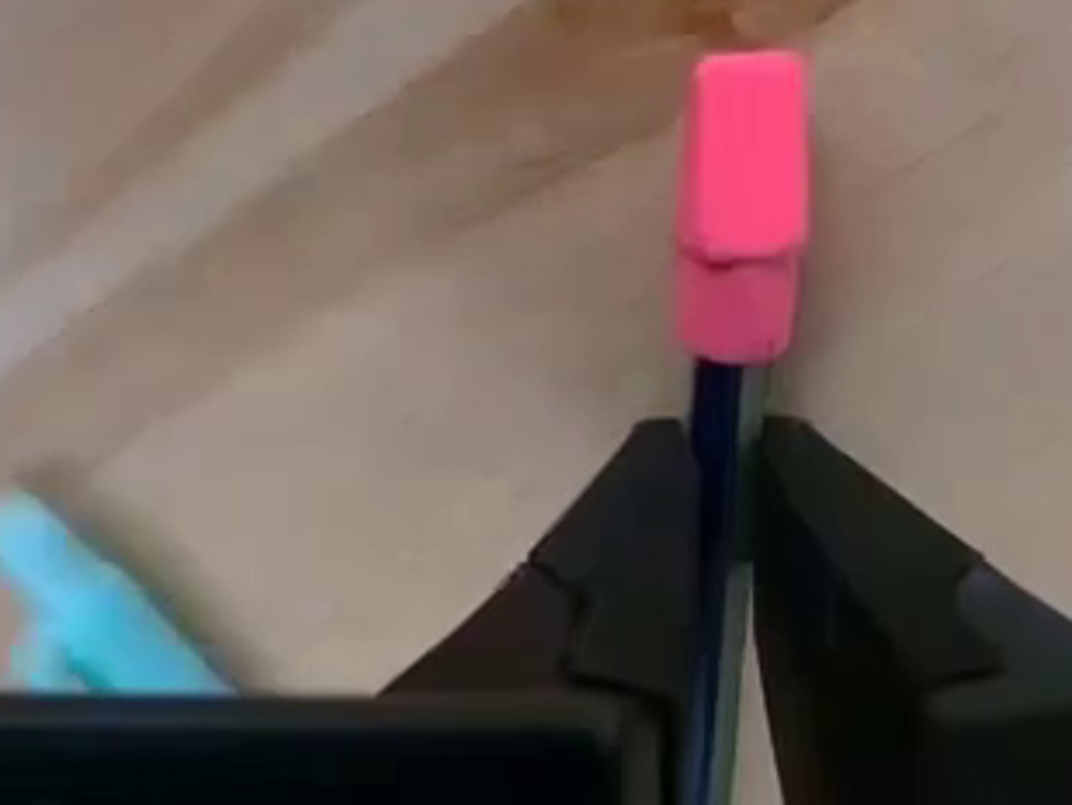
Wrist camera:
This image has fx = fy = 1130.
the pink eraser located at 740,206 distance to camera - 91 mm
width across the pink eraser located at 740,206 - 10 mm
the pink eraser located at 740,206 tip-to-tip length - 26 mm
